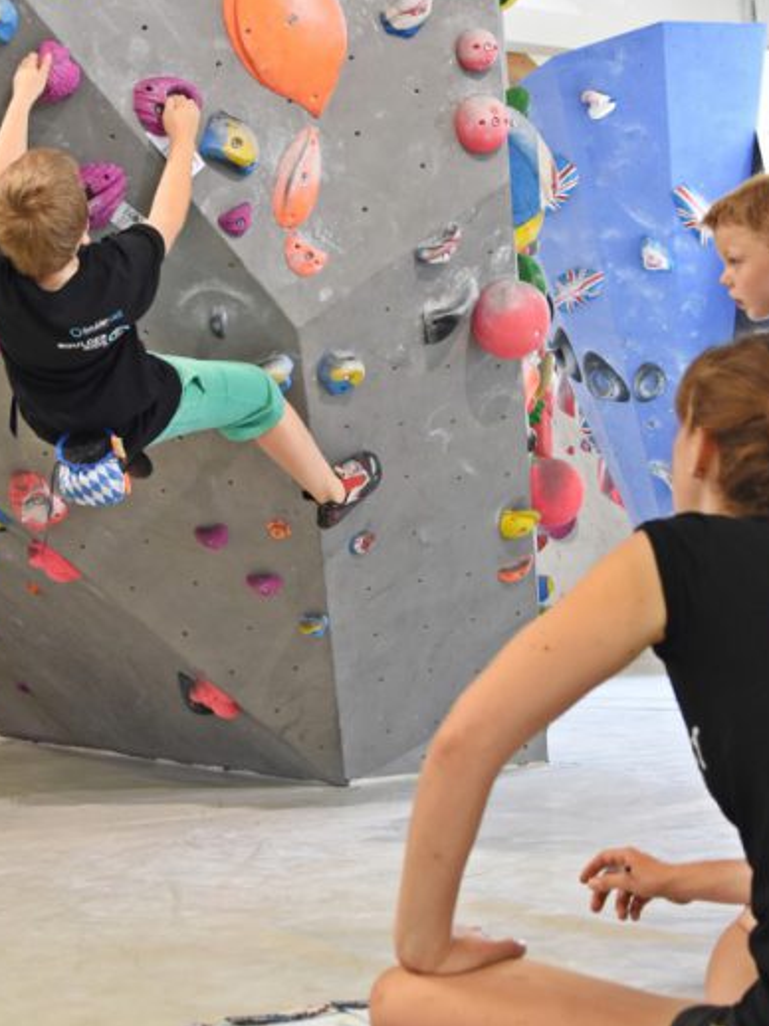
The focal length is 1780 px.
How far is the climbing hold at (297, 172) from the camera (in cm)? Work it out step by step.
Opposite edges: (312, 125), (286, 232)
Actual size ~ 24.7 cm
Apparent size = sqrt((312 - 286)**2 + (232 - 125)**2) = 110 px
Distance = focal length * actual size / apparent size = 1780 * 24.7 / 110 = 399.7 cm
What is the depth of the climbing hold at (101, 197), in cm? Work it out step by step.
Opposite edges: (90, 162), (102, 231)
Actual size ~ 14.8 cm
Apparent size = sqrt((102 - 90)**2 + (231 - 162)**2) = 70 px
Distance = focal length * actual size / apparent size = 1780 * 14.8 / 70 = 376.3 cm
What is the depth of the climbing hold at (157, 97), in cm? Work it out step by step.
Opposite edges: (131, 106), (200, 106)
Actual size ~ 14.5 cm
Apparent size = 200 - 131 = 69 px
Distance = focal length * actual size / apparent size = 1780 * 14.5 / 69 = 374.1 cm
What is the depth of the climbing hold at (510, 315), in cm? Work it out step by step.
Opposite edges: (510, 279), (510, 361)
Actual size ~ 20.6 cm
Apparent size = 361 - 279 = 82 px
Distance = focal length * actual size / apparent size = 1780 * 20.6 / 82 = 447.2 cm
